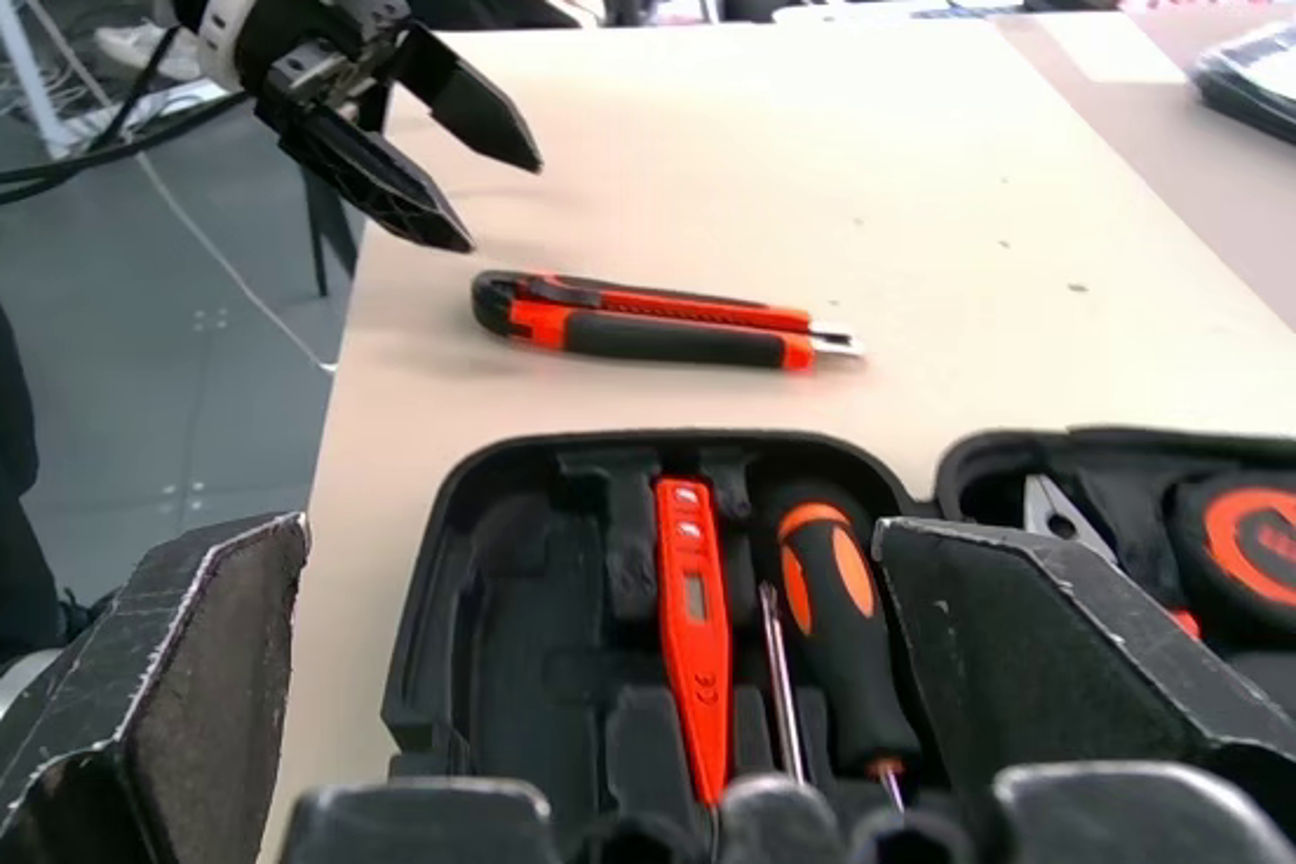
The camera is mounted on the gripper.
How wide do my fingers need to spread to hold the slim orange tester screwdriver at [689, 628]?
0.7 inches
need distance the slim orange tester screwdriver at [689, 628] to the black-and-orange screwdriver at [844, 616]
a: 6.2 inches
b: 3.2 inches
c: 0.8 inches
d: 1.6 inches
d
